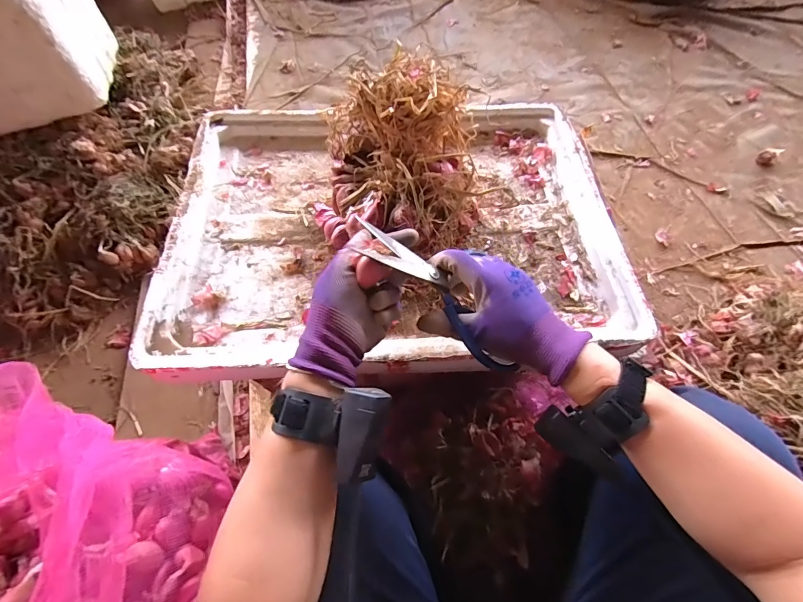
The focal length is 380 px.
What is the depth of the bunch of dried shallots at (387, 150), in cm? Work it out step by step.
Edge pixels: (421, 51), (421, 252)
Actual span ≈ 22.7 cm
Span in pixels = 252 - 51 = 201 px
Depth = focal length × actual span / span in pixels = 380 × 22.7 / 201 = 42.9 cm
